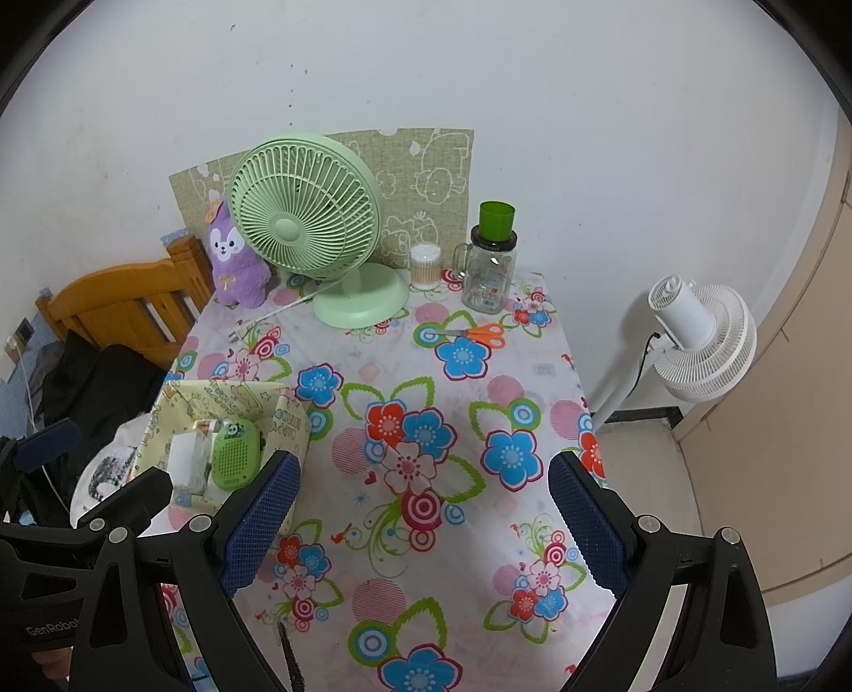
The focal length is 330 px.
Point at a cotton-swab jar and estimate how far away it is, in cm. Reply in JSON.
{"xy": [424, 258], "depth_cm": 54.7}
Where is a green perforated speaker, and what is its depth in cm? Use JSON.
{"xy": [238, 441], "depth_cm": 35.0}
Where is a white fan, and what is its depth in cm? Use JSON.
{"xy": [681, 356], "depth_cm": 55.6}
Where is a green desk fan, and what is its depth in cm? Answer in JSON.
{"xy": [303, 200], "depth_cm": 31.4}
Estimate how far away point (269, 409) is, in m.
0.375
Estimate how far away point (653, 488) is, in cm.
101.6
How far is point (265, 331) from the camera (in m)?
0.539
